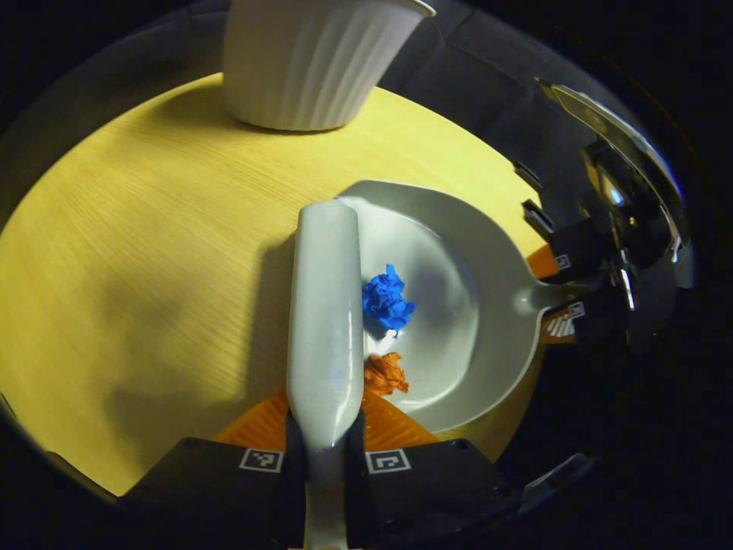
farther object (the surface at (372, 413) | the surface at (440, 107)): the surface at (440, 107)
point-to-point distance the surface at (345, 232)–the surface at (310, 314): 6 cm
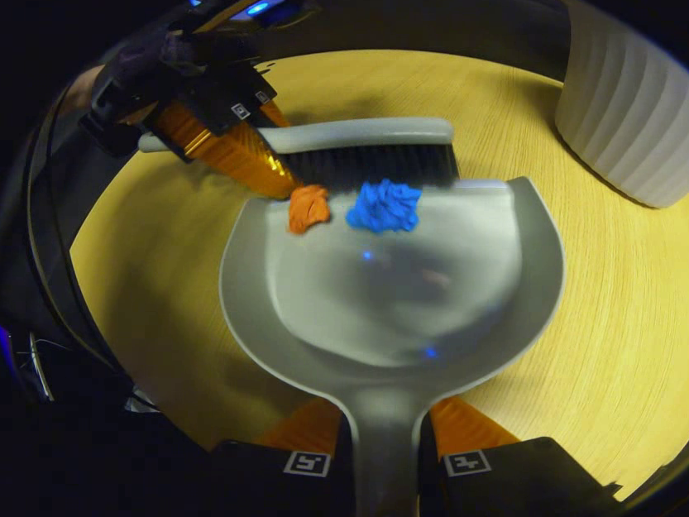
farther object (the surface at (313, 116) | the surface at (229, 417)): the surface at (313, 116)
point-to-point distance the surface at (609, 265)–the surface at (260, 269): 27 cm
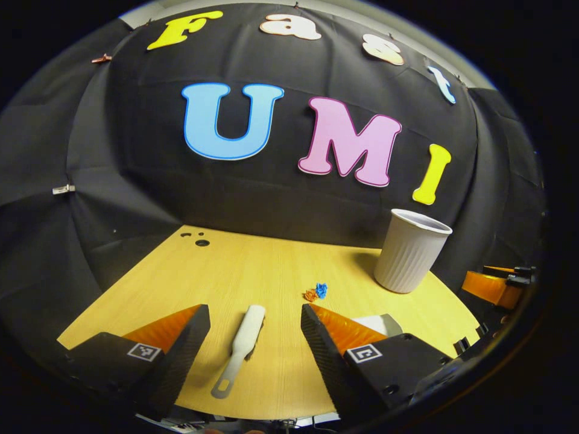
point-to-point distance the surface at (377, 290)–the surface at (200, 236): 67 cm
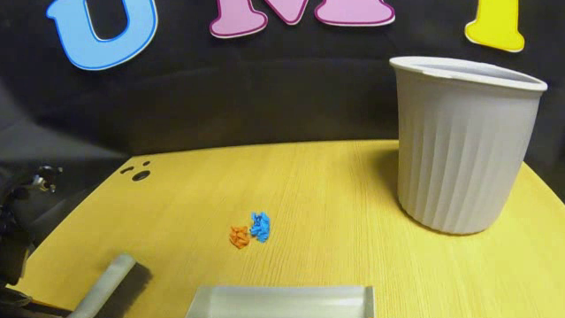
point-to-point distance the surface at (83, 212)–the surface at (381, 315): 69 cm
